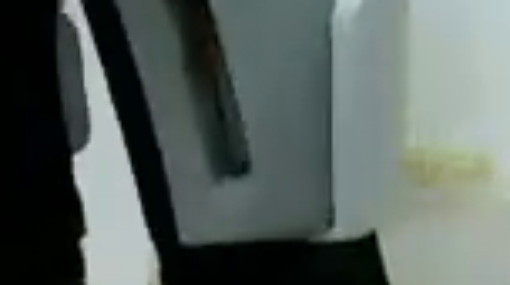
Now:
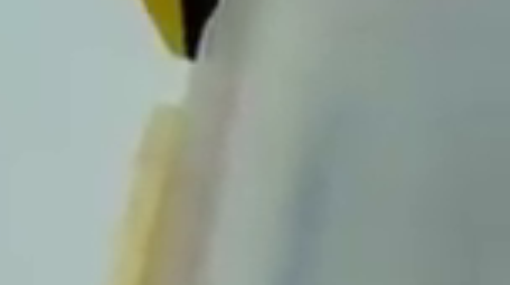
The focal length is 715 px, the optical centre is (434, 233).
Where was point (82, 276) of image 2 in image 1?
out of view
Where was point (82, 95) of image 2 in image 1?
out of view
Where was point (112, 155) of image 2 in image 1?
out of view
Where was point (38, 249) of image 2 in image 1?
out of view
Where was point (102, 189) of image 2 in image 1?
out of view
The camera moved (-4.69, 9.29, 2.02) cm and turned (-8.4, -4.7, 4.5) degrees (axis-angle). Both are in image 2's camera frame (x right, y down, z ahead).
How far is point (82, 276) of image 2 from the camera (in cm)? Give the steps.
Match in image 1: out of view, so can't triangulate
Estimated depth: about 20.4 cm
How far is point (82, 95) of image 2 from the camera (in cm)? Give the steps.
Match in image 1: out of view, so can't triangulate
Estimated depth: about 23.2 cm
